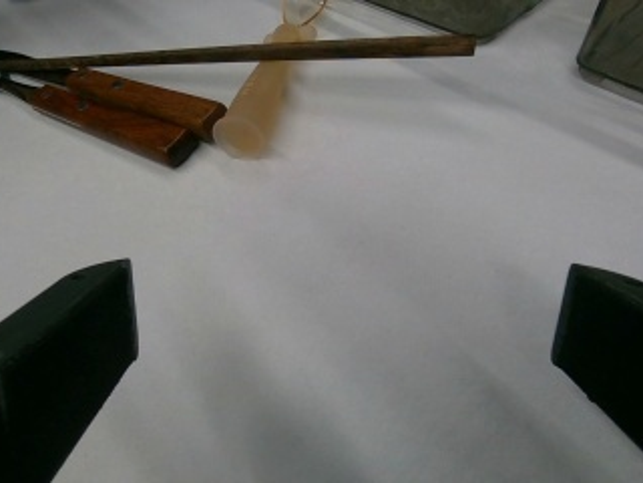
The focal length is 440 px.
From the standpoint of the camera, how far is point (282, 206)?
0.508 ft

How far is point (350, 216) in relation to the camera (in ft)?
0.489

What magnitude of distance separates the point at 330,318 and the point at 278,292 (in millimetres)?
19

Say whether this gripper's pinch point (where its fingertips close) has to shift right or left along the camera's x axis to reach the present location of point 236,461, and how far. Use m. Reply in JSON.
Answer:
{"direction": "left", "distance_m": 0.024}

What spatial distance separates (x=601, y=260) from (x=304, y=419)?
3.76 inches

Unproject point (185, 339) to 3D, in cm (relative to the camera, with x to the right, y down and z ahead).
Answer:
(-4.1, 2.9, 12.8)

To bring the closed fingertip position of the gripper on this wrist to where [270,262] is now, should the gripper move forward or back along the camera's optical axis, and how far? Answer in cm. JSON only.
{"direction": "forward", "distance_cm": 2.9}

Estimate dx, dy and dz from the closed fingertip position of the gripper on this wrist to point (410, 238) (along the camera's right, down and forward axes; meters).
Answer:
(0.025, -0.008, 0.028)

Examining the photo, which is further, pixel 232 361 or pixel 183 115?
pixel 183 115

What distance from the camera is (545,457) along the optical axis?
0.101 meters

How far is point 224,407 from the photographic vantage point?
0.378 ft

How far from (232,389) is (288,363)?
0.055ft

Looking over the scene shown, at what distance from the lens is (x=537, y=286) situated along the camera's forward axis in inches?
4.99

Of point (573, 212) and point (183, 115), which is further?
point (183, 115)

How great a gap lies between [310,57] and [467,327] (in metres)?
0.122

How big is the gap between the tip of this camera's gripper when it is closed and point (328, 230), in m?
0.035

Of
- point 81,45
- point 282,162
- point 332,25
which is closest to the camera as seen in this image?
point 282,162

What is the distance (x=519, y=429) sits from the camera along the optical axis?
10.5 cm

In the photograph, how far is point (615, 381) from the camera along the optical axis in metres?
0.073

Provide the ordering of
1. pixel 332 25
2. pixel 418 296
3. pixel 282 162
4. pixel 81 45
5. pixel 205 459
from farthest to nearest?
pixel 81 45 → pixel 332 25 → pixel 282 162 → pixel 418 296 → pixel 205 459

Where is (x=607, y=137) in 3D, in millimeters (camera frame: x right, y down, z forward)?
(100, -36, 157)

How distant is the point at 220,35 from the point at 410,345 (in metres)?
0.195

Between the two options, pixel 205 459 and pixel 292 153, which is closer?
pixel 205 459

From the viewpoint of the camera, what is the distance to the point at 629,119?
16.1 cm

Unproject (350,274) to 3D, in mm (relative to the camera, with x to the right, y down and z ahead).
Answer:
(9, 10, 136)

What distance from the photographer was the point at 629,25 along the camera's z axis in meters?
0.157

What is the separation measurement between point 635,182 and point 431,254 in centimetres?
7.1
